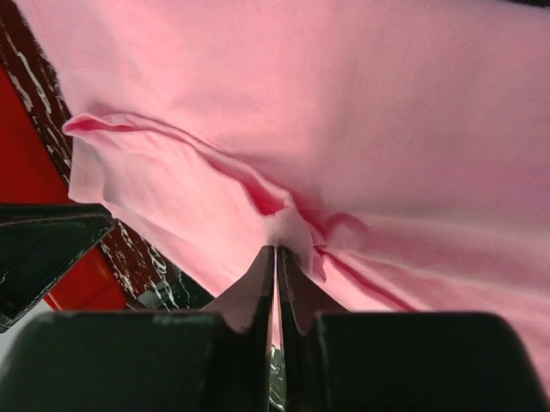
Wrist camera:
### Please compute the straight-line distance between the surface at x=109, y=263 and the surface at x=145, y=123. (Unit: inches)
Roughly 13.8 in in a straight line.

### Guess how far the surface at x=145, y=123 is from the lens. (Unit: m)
That's 0.182 m.

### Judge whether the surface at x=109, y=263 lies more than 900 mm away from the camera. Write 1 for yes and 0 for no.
0

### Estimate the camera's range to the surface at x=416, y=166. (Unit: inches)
Its depth is about 4.2 in.

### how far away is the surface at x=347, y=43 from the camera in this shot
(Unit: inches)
Estimated at 3.9 in.

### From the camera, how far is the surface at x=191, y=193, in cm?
18.7 cm.

